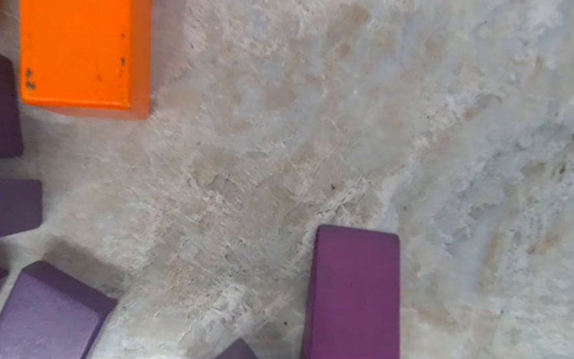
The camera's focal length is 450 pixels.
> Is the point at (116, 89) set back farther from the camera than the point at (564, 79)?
no
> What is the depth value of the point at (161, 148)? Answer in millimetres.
~150 mm
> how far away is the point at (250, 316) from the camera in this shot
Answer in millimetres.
~156 mm
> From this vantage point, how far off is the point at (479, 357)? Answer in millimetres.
~167 mm
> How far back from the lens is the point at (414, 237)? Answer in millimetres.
~163 mm
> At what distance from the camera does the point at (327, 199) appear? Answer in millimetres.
~158 mm
